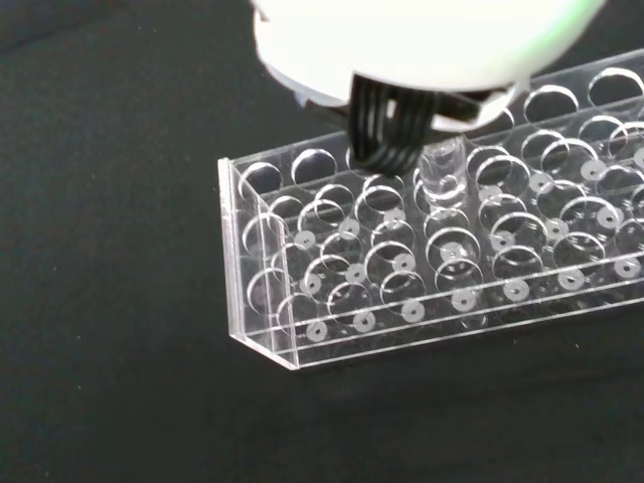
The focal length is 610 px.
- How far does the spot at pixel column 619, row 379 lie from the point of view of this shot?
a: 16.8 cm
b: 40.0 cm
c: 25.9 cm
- c
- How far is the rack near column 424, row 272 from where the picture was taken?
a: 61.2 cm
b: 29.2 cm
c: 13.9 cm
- b
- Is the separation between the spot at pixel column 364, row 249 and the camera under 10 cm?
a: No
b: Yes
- a
